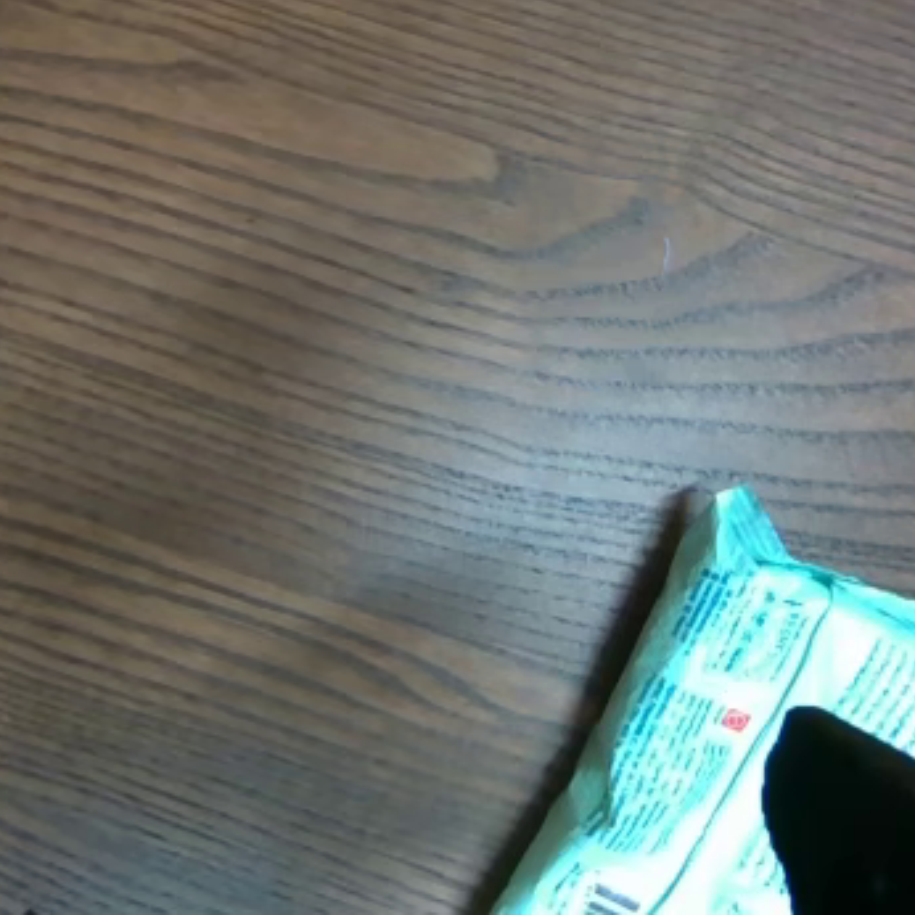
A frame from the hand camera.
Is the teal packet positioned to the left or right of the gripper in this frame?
Right.

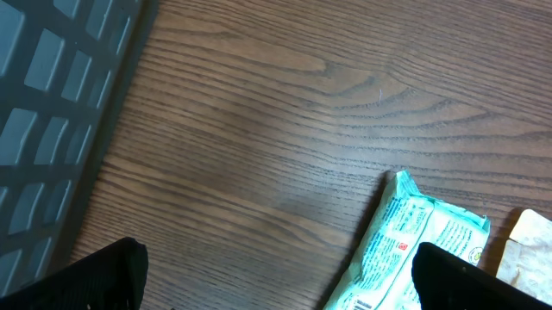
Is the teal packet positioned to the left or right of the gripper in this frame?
Right.

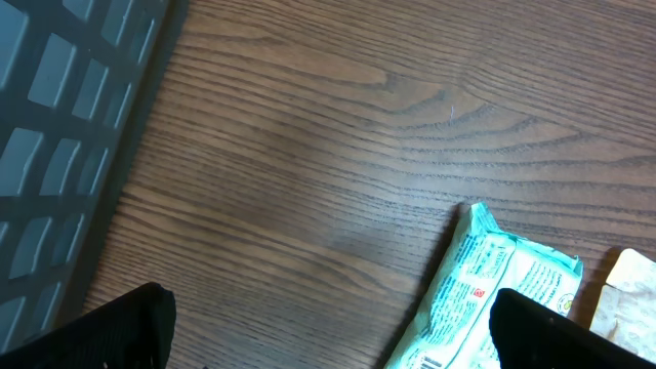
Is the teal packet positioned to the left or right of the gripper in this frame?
Right.

